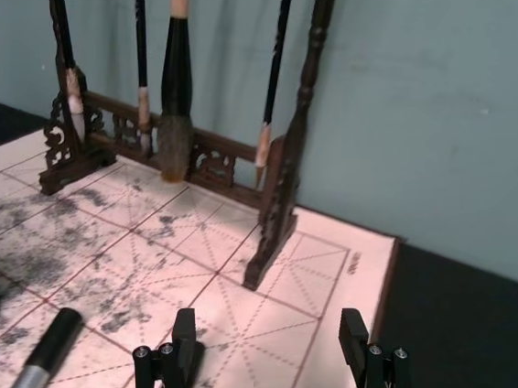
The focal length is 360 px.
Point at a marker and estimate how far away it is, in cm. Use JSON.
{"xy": [38, 365], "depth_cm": 23.0}
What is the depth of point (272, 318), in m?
0.30
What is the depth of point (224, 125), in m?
0.44
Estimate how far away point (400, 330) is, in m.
0.30
